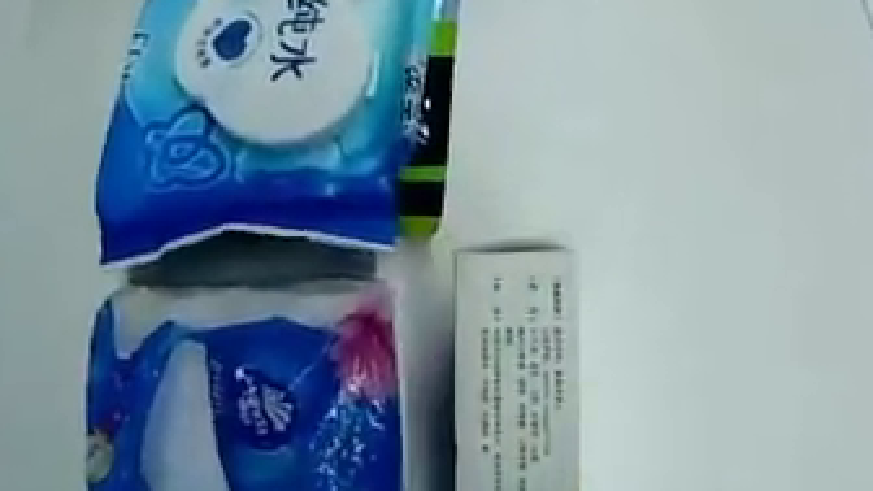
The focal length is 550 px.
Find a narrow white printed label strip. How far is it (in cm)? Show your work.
Location: (518, 297)
Edges: (458, 484), (578, 484)
Span in pixels = 578 - 458 = 120 px
Physical span ~ 2.7 cm
Distance = focal length * physical span / span in pixels = 550 * 2.7 / 120 = 12.4 cm
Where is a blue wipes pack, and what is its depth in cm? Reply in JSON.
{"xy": [274, 66], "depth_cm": 15.0}
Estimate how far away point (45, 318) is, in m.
0.159
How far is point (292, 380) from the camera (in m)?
0.123
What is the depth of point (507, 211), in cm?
18.9
